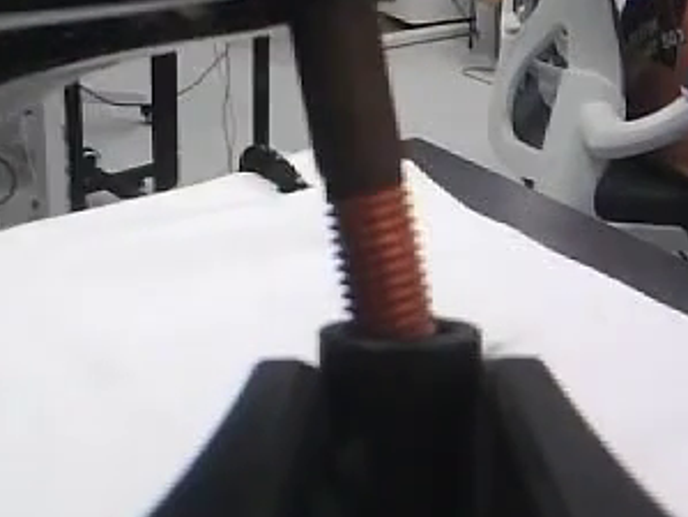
The bolt at (x=355, y=109) sits 12 cm from the camera.
Checking the point at (x=461, y=113) against the point at (x=72, y=274), the farther from the camera turns out to be the point at (x=461, y=113).
Measured point to point, the point at (x=72, y=274) and the bolt at (x=355, y=109) are 59 cm apart.
In camera coordinates, the point at (x=583, y=3) has a depth of 152 cm.
Between the point at (x=162, y=127) and the point at (x=42, y=421), the nearer to the camera turns out to be the point at (x=42, y=421).
Measured from the camera, the point at (x=371, y=33) is 12 cm away.
The segment joining the point at (x=583, y=3) and the point at (x=42, y=421) has a length of 116 cm.
